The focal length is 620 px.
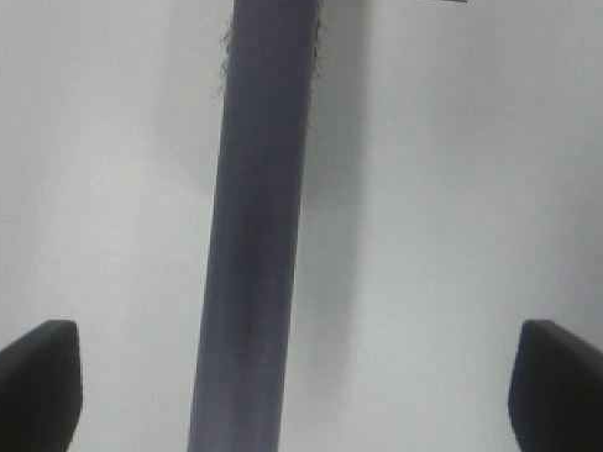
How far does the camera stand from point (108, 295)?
1.022 ft

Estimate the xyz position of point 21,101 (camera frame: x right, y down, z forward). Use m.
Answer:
(-0.137, -0.061, 0.301)

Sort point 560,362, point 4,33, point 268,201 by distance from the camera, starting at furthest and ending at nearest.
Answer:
point 4,33 → point 268,201 → point 560,362

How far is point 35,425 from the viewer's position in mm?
102

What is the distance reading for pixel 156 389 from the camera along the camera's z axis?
317 millimetres

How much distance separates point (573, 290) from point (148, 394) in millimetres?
224

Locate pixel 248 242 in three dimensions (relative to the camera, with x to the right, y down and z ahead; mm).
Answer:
(-17, 5, 195)

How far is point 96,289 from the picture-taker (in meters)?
0.311

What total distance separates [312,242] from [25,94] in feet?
0.520

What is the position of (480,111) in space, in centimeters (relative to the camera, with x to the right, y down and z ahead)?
(9.1, -5.8, 31.4)

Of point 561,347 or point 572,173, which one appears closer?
point 561,347

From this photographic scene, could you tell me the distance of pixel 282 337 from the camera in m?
0.194

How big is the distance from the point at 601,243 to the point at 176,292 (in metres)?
0.219

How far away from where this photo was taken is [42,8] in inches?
11.73

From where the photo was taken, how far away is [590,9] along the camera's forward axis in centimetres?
31.2

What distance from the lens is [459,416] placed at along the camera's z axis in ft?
1.071

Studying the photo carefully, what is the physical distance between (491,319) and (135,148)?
0.201 metres

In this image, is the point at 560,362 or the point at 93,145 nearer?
the point at 560,362

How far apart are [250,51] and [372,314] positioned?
0.164 meters

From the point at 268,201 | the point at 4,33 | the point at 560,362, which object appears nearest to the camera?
the point at 560,362

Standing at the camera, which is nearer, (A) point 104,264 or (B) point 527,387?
(B) point 527,387

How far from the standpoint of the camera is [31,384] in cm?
9.9

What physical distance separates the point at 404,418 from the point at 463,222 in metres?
0.105
